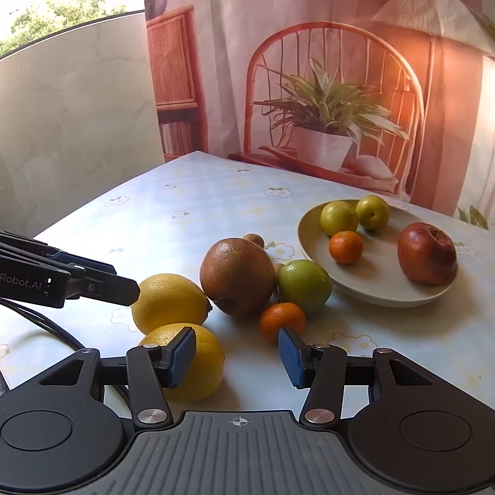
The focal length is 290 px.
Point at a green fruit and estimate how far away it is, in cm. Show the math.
Position in the image: (305, 286)
Edges: (278, 270), (328, 298)
Apparent span = √((328 − 278)² + (298 − 270)²) = 57 px
Actual span ≈ 4.8 cm
Distance from the camera = focal length × actual span ÷ apparent span = 290 × 4.8 ÷ 57 = 24.4 cm
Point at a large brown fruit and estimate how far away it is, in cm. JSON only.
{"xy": [237, 276], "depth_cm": 21.8}
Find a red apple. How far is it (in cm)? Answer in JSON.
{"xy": [427, 253], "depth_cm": 22.7}
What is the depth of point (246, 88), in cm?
57.9
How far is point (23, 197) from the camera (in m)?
0.90
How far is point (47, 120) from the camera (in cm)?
76.4
